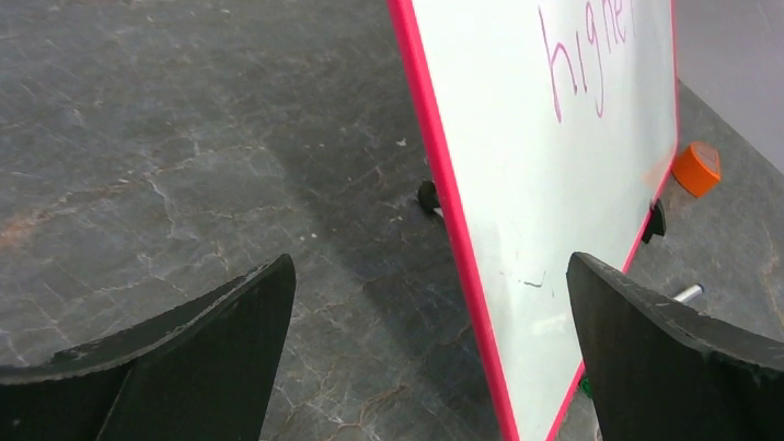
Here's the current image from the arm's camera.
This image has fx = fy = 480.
[request] Is the gripper's aim off the whiteboard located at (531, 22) by no more than 2.5 centimeters?
[A] Yes
[B] No
[reply] B
[request] From the fingertips, how far forward (along the gripper axis) is the whiteboard?
[A] 10.5 centimeters
[B] 21.0 centimeters
[reply] A
